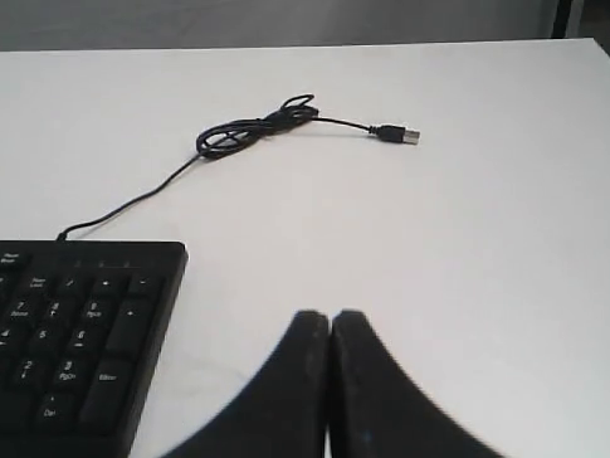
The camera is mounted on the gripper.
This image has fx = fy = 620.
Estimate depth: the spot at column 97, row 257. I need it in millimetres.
365 millimetres from the camera.

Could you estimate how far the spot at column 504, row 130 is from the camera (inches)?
Somewhere near 20.0 inches.

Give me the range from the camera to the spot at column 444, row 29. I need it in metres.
That's 1.080 metres.

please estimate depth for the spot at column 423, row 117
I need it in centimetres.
I'd say 52.6 centimetres.

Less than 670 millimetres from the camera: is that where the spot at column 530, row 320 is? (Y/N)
Y

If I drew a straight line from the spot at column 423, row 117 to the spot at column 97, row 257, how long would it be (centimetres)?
29.6 centimetres

